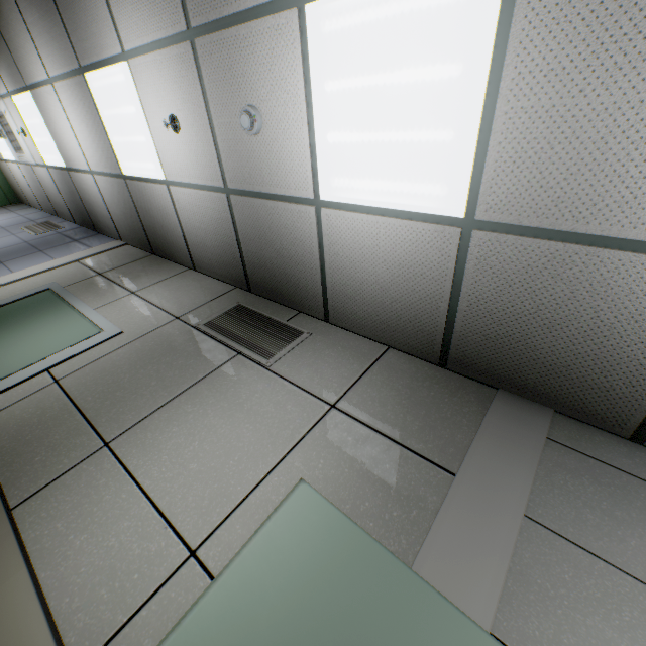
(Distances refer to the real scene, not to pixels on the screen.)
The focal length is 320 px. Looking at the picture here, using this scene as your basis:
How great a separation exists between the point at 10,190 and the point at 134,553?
10.5m

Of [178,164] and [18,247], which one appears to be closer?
[178,164]

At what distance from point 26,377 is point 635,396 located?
151 inches

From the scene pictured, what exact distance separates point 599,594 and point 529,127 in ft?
5.92

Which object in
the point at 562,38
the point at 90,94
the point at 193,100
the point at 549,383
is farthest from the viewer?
the point at 90,94

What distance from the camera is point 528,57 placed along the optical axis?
3.99ft

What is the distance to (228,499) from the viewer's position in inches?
62.5

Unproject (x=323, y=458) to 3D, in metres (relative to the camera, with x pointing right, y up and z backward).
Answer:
(0.00, -0.73, -1.73)

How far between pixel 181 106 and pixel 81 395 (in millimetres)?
2336

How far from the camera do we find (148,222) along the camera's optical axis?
13.2ft

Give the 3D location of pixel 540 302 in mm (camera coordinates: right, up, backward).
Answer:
(1082, 103, -1606)

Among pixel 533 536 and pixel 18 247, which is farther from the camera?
pixel 18 247

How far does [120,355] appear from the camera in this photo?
2.61 metres

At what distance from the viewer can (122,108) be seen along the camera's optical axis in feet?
10.3

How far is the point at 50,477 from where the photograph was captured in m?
1.76

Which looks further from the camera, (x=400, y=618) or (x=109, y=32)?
(x=109, y=32)

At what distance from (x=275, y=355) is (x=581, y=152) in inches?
79.9

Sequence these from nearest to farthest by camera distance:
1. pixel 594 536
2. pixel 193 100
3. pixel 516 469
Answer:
pixel 594 536, pixel 516 469, pixel 193 100

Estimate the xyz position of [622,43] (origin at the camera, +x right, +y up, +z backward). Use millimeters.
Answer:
(986, 920, -1064)

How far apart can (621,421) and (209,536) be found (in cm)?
208

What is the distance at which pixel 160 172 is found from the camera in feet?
10.7

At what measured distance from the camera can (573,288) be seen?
1.49 m

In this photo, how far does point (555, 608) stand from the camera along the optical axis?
1.17m
